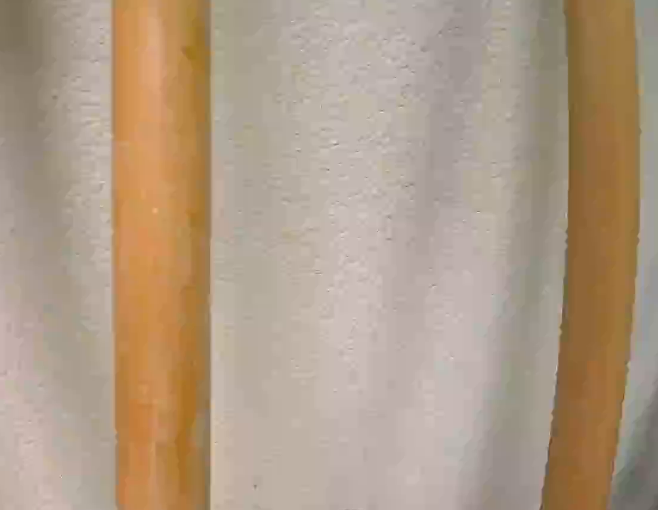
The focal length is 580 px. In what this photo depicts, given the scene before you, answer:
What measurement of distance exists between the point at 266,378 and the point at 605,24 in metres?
0.226

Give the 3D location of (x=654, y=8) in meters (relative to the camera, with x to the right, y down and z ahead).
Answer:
(0.219, -0.165, 0.412)

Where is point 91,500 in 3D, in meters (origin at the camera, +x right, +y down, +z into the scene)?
(-0.122, 0.130, 0.278)

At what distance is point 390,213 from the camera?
1.095 ft

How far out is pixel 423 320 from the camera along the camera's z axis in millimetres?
369

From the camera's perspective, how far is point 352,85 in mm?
301

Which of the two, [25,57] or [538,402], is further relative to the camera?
[538,402]

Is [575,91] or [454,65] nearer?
[575,91]

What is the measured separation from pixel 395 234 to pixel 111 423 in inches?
7.23

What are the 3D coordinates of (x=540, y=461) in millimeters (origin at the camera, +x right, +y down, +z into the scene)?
(177, 163, 487)

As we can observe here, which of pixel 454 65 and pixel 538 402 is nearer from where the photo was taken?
pixel 454 65

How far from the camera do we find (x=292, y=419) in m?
0.336

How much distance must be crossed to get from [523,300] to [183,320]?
0.326 m

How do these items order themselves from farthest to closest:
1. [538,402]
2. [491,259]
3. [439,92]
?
[538,402] > [491,259] > [439,92]

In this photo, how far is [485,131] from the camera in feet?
1.163

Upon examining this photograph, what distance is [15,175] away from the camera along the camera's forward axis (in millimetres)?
223

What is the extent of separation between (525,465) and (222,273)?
1.061ft

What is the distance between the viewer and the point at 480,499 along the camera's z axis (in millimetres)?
460

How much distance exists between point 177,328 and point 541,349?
0.365 m

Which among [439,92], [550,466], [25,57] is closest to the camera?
[25,57]

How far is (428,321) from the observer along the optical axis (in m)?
0.372

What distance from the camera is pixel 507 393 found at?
43.5cm

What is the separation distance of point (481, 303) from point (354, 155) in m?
0.140
